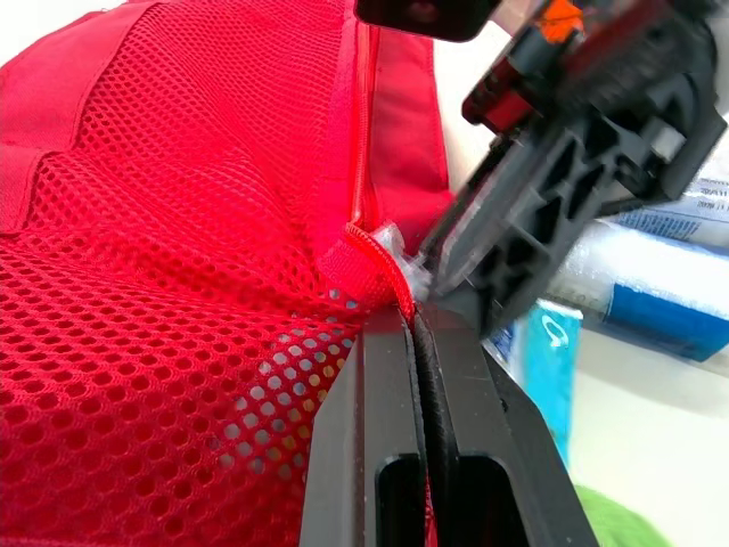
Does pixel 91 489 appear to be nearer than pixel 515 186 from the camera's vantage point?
Yes

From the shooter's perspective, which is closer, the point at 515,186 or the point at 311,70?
the point at 515,186

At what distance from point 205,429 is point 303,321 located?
3.2cm

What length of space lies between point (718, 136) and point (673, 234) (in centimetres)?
7.5

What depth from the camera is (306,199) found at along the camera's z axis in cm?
14.1

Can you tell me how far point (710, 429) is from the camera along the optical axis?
146mm

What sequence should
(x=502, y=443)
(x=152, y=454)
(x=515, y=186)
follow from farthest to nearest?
1. (x=515, y=186)
2. (x=152, y=454)
3. (x=502, y=443)

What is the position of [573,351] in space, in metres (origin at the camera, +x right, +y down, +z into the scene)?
(0.064, 0.024, 0.136)

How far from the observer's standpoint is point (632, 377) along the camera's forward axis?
0.510ft

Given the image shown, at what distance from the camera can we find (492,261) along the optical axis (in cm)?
10.6

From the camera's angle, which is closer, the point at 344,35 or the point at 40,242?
the point at 40,242

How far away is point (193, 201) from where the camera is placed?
0.458ft

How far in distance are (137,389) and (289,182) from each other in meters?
0.087

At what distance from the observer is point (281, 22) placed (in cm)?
22.2

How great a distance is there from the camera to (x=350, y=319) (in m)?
0.109

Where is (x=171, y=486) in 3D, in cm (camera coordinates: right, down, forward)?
(-3.4, 3.7, 7.6)

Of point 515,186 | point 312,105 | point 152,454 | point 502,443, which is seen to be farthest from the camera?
point 312,105

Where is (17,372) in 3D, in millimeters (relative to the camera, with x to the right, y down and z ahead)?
(-63, 18, 80)

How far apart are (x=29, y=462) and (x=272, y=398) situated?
0.041m

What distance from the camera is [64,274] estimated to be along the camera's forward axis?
0.113 metres

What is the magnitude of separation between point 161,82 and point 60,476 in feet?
0.499

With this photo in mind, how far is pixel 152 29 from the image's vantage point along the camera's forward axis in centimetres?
19.1

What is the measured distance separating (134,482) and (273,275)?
0.057m
